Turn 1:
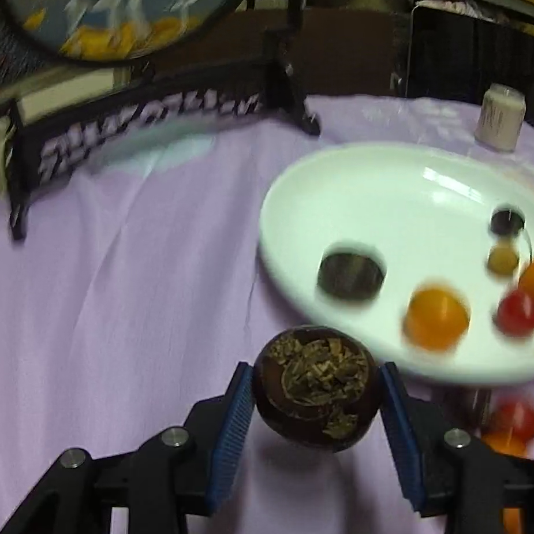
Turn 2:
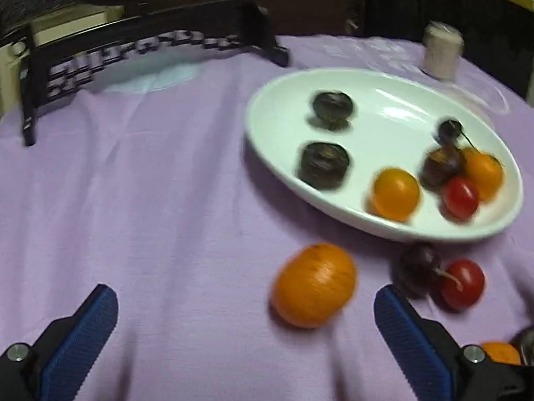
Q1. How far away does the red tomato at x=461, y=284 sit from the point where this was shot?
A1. It's about 14.4 cm away.

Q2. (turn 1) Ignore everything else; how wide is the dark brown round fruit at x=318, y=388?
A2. roughly 4.2 cm

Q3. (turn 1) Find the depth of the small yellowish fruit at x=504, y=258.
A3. The camera is 23.4 cm from the small yellowish fruit at x=504, y=258.

